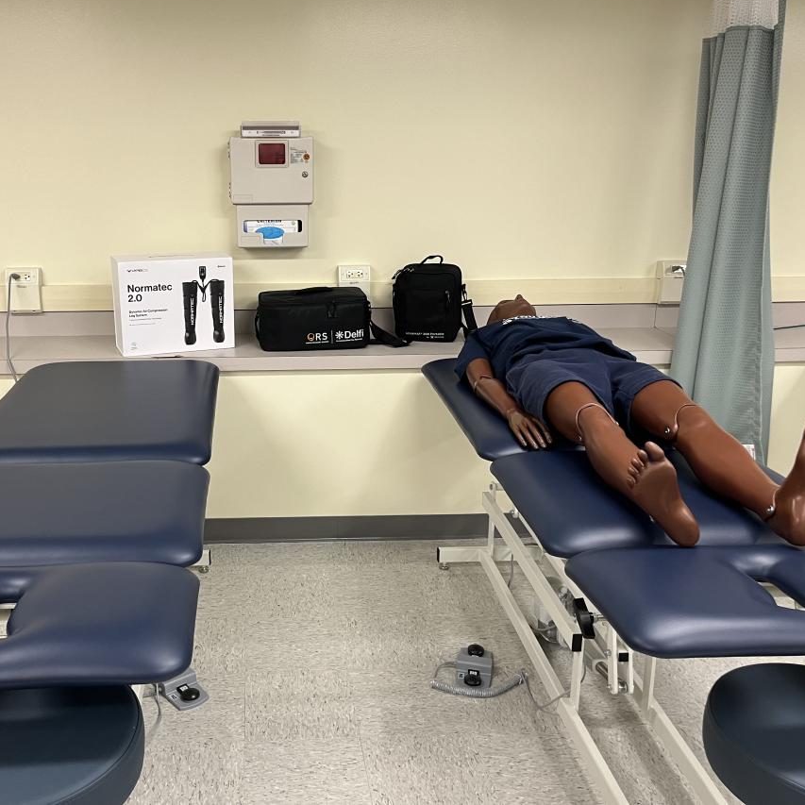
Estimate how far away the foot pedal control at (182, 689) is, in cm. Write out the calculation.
Endpoints: (159, 694), (196, 675)
True size ≈ 10.2 cm
Apparent size = √((196 − 159)² + (694 − 675)²) = 42 px
Focal length ≈ 850 px
Depth = focal length × true size ÷ apparent size = 850 × 10.2 ÷ 42 = 206.4 cm
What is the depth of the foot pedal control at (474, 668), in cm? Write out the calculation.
Endpoints: (474, 643), (474, 688)
True size ≈ 11.2 cm
Apparent size = 688 − 643 = 45 px
Depth = focal length × true size ÷ apparent size = 850 × 11.2 ÷ 45 = 211.6 cm
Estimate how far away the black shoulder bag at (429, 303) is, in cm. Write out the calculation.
Endpoints: (434, 254), (434, 342)
True size ≈ 28.6 cm
Apparent size = 342 − 254 = 88 px
Depth = focal length × true size ÷ apparent size = 850 × 28.6 ÷ 88 = 276.2 cm
